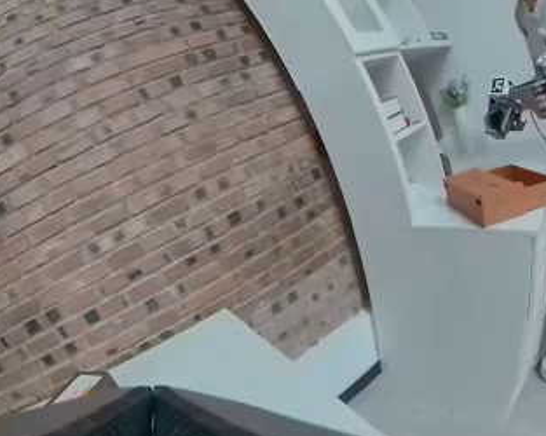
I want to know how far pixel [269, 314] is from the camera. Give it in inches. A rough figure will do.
About 37 in.
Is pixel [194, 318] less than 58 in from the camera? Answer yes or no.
Yes.
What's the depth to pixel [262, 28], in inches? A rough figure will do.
About 39 in.
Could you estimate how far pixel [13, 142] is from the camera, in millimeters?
About 496 mm.
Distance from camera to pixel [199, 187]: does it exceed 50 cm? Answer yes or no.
Yes.
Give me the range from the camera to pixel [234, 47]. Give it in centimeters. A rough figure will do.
About 91 cm.
